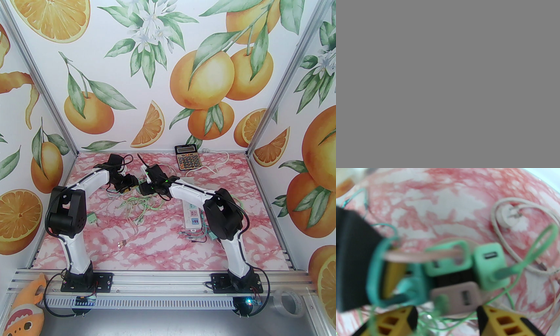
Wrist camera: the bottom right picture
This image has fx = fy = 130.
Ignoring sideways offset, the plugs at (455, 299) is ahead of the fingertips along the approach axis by 0.9 cm.
